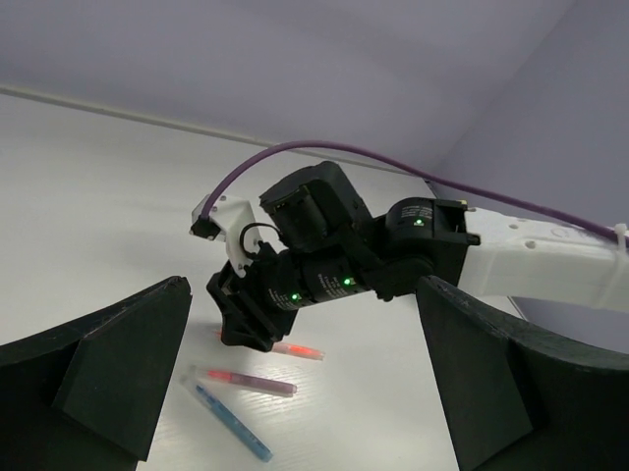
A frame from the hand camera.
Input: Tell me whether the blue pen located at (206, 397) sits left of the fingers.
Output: yes
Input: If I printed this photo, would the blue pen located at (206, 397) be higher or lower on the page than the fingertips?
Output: lower
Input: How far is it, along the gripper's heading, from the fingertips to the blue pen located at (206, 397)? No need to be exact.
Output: 4 centimetres
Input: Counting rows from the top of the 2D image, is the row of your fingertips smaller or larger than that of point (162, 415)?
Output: smaller
